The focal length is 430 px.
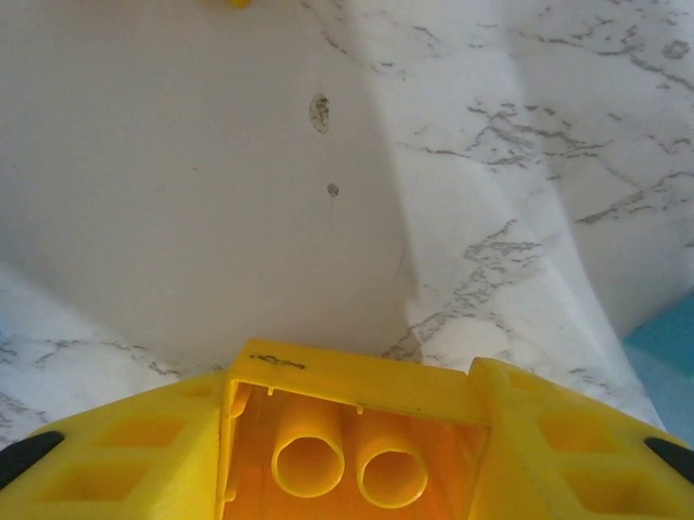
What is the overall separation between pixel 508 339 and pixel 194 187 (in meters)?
0.08

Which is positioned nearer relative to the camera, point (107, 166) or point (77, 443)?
point (77, 443)

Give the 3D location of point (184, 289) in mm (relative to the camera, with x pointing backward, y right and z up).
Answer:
(-92, -35, -7)

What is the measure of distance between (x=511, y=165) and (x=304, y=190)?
4.6 cm

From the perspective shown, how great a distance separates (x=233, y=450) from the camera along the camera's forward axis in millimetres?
74

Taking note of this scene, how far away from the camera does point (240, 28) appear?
3.30 inches

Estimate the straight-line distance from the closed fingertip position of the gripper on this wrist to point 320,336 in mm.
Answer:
14

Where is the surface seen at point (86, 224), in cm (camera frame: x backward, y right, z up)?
(-8.8, -5.4, 0.7)

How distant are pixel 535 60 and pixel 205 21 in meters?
0.07

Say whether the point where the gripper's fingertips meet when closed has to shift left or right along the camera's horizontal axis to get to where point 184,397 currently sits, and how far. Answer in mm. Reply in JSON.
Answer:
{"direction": "left", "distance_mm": 30}

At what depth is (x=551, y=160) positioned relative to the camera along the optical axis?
0.09m

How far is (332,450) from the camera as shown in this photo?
0.08m

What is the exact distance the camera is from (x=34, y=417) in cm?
9.4

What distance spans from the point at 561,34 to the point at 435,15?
27 mm

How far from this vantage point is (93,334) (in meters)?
0.09

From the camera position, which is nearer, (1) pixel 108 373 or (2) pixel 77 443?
(2) pixel 77 443

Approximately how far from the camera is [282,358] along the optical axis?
8.4cm

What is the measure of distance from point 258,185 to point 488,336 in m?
0.06

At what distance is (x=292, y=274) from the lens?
0.306ft

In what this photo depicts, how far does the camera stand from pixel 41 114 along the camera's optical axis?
8.4cm

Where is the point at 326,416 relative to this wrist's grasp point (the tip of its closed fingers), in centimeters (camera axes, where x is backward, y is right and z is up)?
(1.4, -0.5, -0.1)

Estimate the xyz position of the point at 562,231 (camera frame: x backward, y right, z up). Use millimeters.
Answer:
(-96, 50, 6)

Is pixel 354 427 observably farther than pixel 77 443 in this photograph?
Yes

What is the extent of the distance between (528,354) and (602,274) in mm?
26
